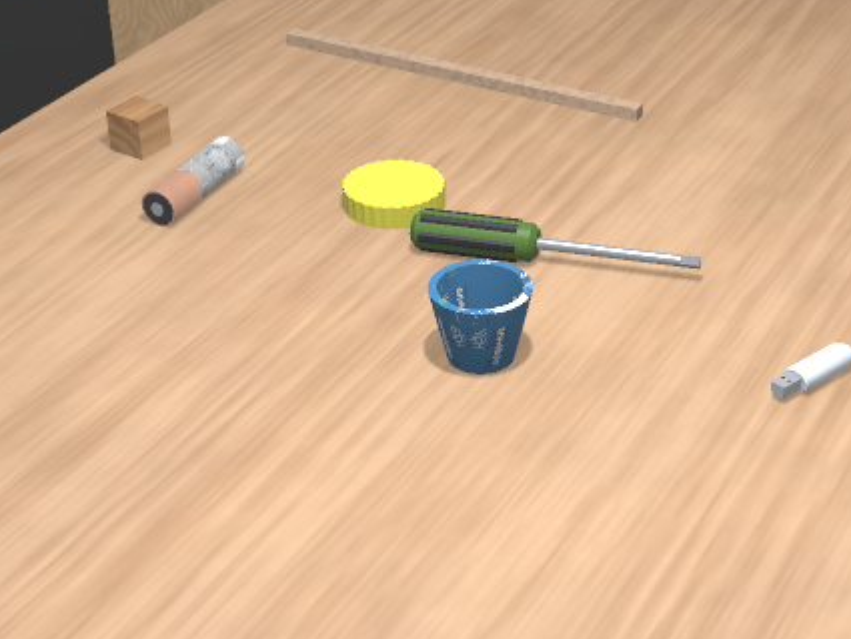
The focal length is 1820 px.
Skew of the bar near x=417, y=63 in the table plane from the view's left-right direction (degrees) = 29
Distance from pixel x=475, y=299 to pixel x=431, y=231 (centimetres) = 8
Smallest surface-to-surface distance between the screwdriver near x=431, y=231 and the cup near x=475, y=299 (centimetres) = 6
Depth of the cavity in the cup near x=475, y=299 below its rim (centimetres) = 3
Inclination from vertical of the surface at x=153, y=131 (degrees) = 0
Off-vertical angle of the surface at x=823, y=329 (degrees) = 90
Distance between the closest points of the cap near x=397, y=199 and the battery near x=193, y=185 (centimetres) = 6
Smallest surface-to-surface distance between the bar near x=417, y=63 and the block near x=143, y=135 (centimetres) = 15
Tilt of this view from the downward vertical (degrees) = 58
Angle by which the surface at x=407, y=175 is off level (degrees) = 0
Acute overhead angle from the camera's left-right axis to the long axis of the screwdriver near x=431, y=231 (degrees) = 16
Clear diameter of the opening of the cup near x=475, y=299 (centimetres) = 4
